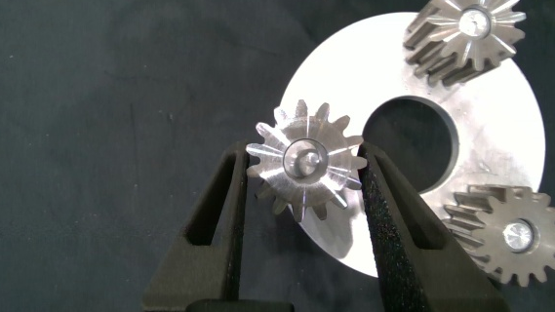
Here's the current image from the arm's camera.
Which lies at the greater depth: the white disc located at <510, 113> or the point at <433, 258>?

The white disc located at <510, 113>.

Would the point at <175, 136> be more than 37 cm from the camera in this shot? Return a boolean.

False

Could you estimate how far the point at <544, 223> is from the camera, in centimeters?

About 13.2 cm.

